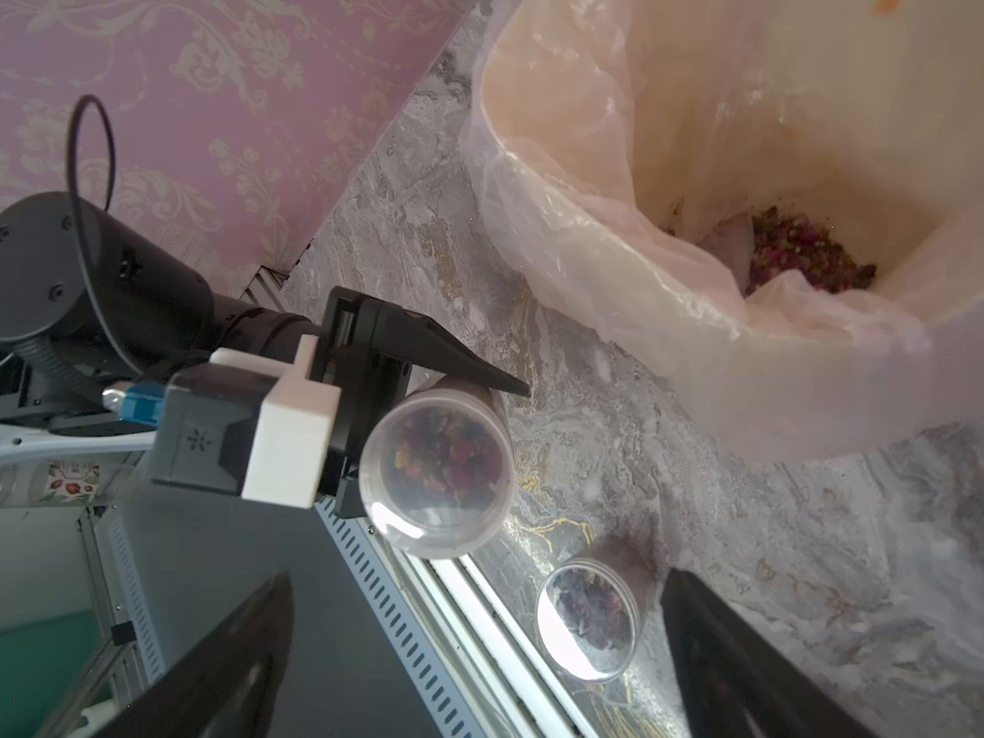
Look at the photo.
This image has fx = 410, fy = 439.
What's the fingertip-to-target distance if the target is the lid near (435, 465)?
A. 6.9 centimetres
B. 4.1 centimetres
A
